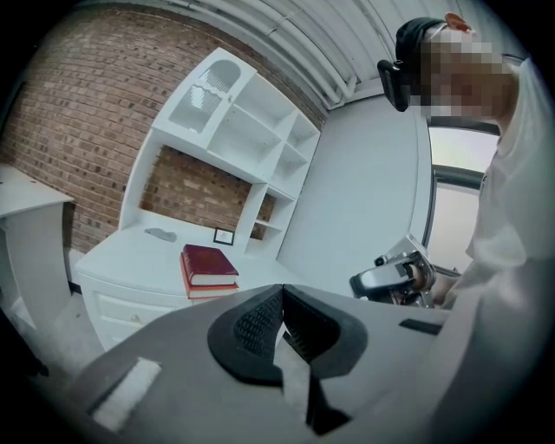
range to pixel (314, 248): 1.15 metres
d(pixel (301, 104), the dark red book located at (208, 261)): 1.72 metres
